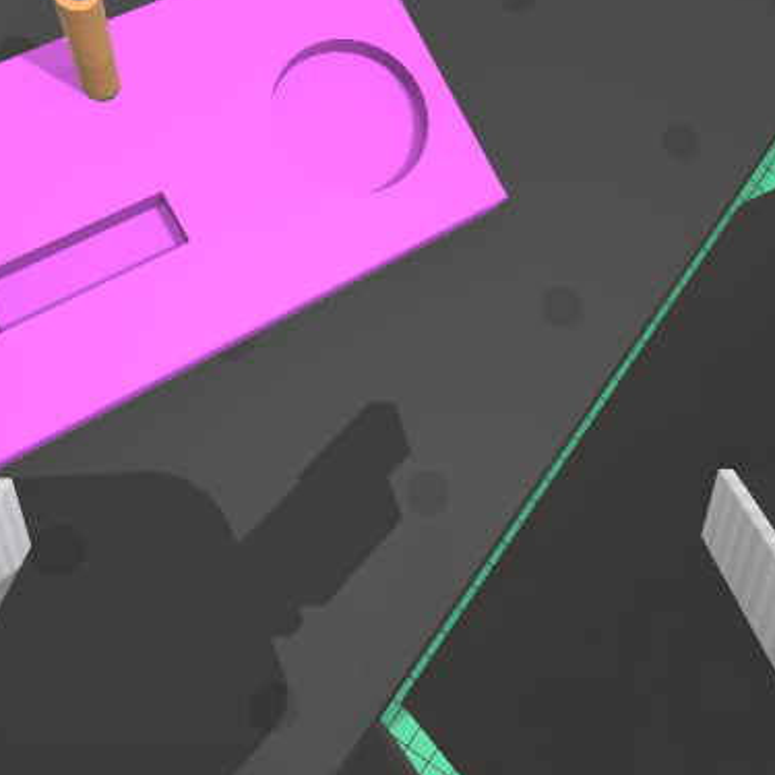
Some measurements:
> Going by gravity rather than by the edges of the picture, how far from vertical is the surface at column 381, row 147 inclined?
about 90 deg
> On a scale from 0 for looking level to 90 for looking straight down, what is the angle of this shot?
about 76 deg
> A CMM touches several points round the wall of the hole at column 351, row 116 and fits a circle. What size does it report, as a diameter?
about 3 cm
